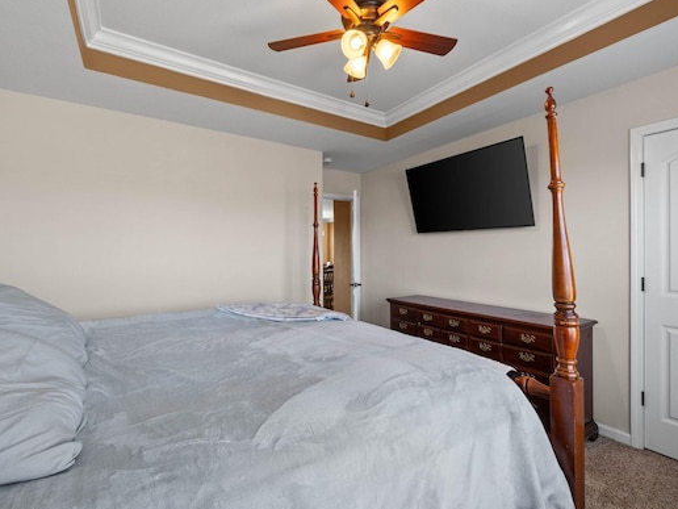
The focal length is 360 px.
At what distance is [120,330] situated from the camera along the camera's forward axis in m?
2.13

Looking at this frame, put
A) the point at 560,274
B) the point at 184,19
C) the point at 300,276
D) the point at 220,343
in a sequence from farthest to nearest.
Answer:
1. the point at 300,276
2. the point at 184,19
3. the point at 220,343
4. the point at 560,274

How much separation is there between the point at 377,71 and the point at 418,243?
6.75 feet

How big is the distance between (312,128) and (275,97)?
46cm

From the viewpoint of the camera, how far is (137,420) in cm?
100

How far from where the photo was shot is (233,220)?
3564 millimetres

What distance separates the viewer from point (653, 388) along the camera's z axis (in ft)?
7.99

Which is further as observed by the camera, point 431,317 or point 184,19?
point 431,317

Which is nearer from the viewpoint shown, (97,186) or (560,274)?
(560,274)

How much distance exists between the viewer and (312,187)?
4.11 meters

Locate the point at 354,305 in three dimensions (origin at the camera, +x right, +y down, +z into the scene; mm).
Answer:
(204, 696, 4882)

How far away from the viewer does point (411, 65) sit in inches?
105

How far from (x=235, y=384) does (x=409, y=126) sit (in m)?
2.95

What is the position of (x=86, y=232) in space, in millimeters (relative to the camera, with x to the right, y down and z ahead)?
(-2038, -182, 2857)

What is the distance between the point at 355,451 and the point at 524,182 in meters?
2.86

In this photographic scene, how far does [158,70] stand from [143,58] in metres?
0.11

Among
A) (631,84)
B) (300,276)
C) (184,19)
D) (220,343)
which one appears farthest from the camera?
(300,276)

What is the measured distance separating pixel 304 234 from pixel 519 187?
86.9 inches

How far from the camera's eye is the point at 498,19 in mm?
2165

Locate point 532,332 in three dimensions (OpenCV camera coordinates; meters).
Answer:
(1.42, 0.57, 2.64)

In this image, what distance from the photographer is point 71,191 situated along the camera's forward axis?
2799mm

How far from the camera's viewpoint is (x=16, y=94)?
2.61 m

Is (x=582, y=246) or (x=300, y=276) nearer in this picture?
(x=582, y=246)
